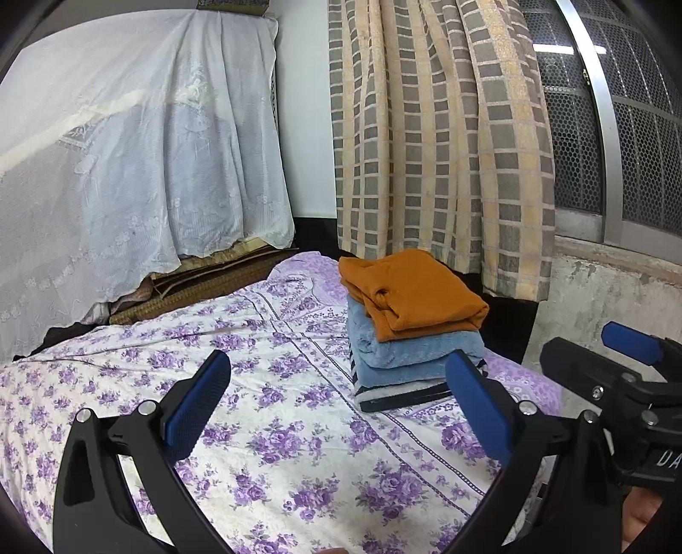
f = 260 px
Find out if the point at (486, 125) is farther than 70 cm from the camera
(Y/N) N
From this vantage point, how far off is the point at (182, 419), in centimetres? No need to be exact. 7 cm
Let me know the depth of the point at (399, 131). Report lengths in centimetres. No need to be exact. 59 cm
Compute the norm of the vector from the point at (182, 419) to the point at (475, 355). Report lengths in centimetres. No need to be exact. 34 cm
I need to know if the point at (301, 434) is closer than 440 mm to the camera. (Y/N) Y
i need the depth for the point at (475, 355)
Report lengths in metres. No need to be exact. 0.30 m
